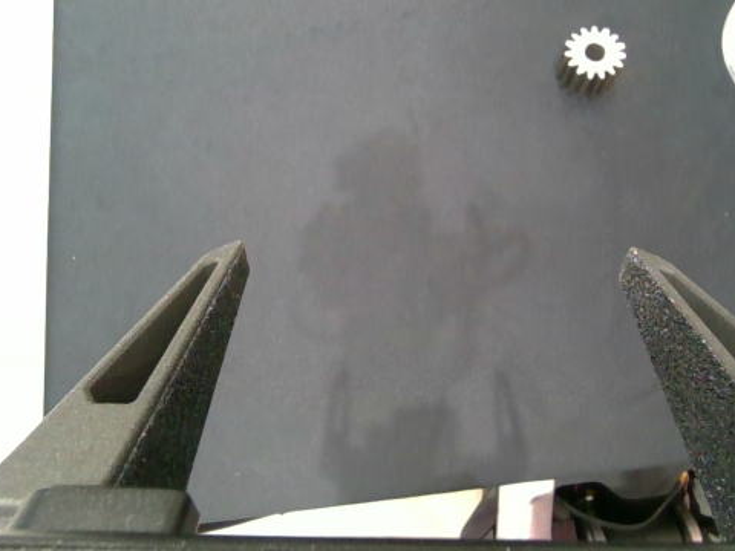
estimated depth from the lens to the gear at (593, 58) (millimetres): 360
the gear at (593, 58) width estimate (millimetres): 41
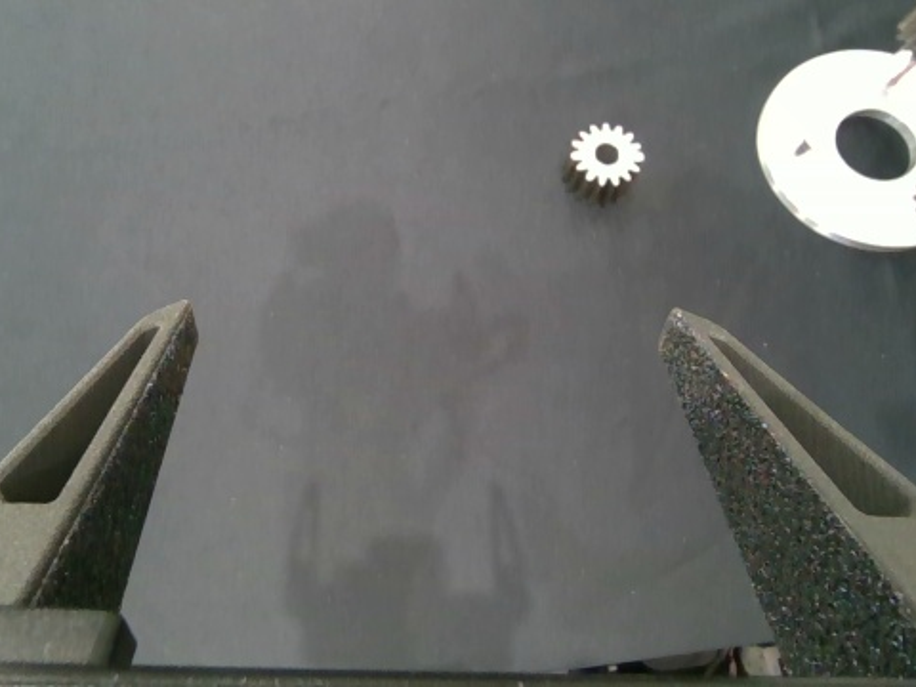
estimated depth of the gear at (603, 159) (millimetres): 379
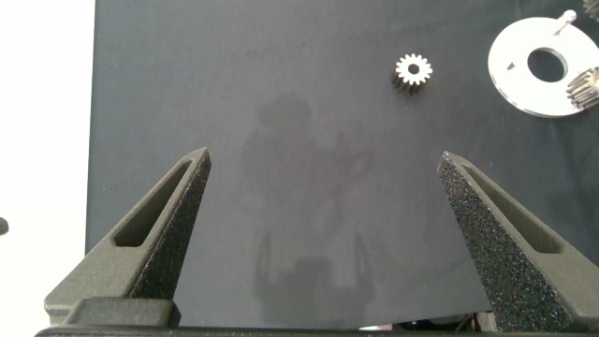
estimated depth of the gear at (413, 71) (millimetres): 375
